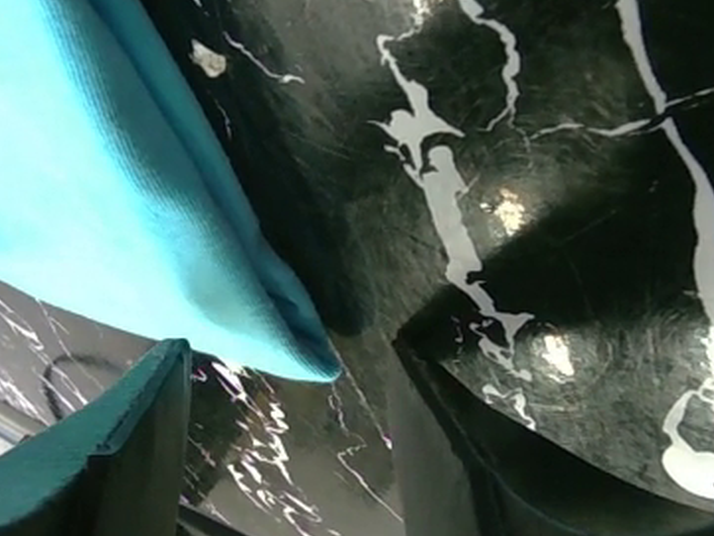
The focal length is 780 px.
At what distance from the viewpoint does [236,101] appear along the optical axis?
122 millimetres

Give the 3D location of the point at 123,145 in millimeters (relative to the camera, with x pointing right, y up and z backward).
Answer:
(-36, 19, -115)

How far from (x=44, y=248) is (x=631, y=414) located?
5.35 inches

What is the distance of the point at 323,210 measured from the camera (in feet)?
0.430

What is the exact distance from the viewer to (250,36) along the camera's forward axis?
10.9 cm

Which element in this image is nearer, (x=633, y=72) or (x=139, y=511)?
(x=633, y=72)

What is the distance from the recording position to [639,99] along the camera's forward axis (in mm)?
83

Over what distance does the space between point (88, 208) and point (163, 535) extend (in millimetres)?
63

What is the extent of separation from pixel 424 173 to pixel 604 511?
2.09 inches

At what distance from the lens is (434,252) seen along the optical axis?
123 mm

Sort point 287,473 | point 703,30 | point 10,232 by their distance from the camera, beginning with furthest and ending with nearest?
point 287,473, point 10,232, point 703,30

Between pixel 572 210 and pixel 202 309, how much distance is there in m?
0.077

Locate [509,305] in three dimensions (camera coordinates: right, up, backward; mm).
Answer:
(23, -6, -122)

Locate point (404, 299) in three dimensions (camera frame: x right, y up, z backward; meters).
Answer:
(0.008, -0.006, -0.138)

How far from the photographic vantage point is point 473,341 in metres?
0.135

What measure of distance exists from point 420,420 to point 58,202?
0.298 ft

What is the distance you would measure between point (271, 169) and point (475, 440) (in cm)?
5.8

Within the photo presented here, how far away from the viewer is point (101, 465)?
0.086 m

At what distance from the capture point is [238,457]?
0.278 meters

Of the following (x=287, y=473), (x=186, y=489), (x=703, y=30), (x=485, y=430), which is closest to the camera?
(x=703, y=30)

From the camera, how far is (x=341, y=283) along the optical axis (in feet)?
0.478

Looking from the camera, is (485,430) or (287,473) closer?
(485,430)

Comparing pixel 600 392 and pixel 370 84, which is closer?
pixel 370 84
